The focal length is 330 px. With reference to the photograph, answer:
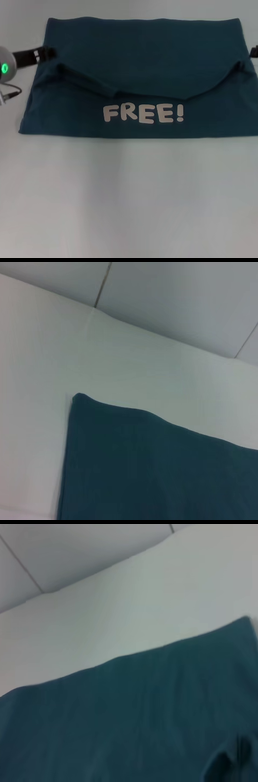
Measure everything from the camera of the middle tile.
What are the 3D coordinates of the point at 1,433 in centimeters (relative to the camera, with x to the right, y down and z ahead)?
(-13.6, 4.5, 34.4)

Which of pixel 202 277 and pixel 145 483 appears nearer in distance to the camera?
pixel 145 483

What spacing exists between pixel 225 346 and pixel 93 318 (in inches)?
13.54

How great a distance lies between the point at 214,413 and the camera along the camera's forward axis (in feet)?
1.89

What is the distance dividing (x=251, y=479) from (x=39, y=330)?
0.41 meters

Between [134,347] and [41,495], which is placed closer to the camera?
[41,495]

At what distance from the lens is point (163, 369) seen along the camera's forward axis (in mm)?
638

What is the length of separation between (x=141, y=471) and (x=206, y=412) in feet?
0.75

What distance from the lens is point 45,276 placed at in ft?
2.25

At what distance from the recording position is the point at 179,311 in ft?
2.51

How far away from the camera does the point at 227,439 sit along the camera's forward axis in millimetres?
525

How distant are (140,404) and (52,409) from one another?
0.492 feet

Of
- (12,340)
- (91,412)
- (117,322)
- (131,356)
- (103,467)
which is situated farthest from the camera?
(117,322)

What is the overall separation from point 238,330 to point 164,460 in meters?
0.51

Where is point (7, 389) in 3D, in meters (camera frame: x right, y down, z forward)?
(-0.153, -0.002, 0.405)

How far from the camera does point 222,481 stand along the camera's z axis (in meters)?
0.43

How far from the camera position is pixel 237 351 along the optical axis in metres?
0.85

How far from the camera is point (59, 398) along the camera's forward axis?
435 mm

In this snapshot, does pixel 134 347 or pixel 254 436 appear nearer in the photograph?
pixel 254 436

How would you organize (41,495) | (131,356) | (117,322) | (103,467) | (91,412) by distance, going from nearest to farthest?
(41,495), (103,467), (91,412), (131,356), (117,322)

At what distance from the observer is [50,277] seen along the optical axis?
0.69 meters

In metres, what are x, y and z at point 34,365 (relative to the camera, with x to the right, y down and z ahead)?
(-0.138, -0.037, 0.473)

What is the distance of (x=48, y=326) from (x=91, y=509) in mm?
377
